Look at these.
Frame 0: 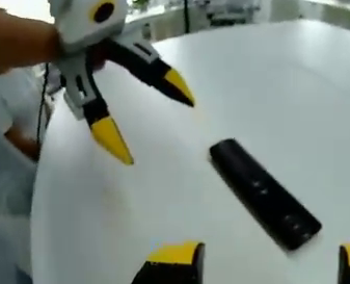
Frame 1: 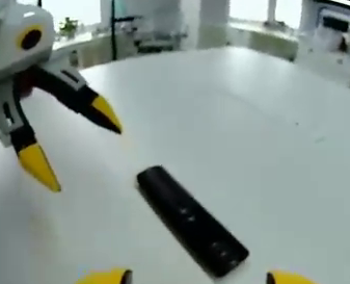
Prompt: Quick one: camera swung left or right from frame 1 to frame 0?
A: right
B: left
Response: B

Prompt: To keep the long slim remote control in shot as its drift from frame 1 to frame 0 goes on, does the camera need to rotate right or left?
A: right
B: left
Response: A

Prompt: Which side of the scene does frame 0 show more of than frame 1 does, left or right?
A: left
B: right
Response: A

